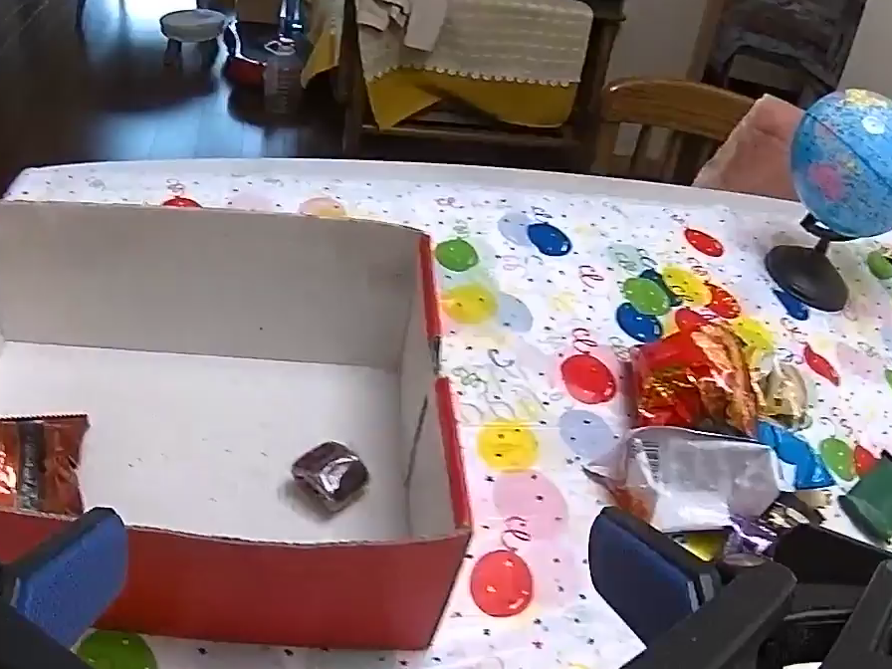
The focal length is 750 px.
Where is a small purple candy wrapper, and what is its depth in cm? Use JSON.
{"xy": [331, 471], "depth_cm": 39.4}
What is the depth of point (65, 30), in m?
3.07
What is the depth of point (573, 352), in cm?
52.7
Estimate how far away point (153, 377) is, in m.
0.46
